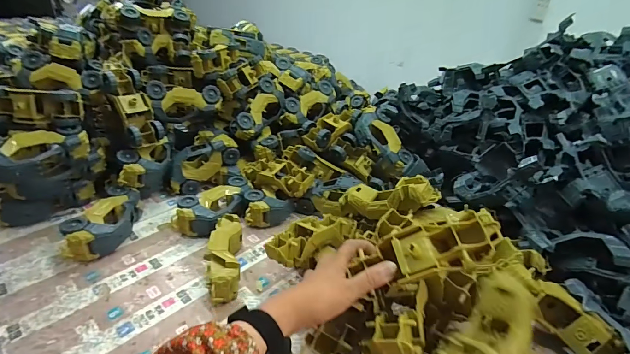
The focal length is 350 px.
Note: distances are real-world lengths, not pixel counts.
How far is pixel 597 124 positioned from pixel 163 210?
786 millimetres

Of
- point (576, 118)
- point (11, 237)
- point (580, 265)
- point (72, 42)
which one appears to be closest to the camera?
point (580, 265)

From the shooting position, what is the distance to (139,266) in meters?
0.576

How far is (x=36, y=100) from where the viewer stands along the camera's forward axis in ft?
2.045

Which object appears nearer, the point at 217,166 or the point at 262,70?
the point at 217,166

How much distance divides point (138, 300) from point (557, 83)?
785 mm

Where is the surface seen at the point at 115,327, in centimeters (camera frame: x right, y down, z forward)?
(-27.7, 20.9, 47.7)

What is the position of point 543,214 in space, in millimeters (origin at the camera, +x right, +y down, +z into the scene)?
(359, 58, 544)

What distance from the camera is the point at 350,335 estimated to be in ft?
1.423

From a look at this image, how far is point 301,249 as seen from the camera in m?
0.523

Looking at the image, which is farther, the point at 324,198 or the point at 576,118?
the point at 324,198

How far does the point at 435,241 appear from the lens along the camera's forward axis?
411mm

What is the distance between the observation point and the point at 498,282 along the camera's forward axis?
409 mm

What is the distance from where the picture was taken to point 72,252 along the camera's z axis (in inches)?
21.87

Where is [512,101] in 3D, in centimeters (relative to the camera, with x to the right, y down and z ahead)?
(35.2, -13.5, 61.8)

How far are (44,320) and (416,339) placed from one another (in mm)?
500

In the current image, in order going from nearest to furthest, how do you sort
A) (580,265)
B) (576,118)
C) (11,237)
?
(580,265) < (576,118) < (11,237)

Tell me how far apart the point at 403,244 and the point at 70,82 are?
71.5cm

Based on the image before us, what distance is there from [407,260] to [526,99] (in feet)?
1.421

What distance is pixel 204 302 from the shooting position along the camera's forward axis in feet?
1.714

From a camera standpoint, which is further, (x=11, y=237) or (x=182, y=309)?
(x=11, y=237)

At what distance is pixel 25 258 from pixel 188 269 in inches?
10.94

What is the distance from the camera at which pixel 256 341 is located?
12.06 inches
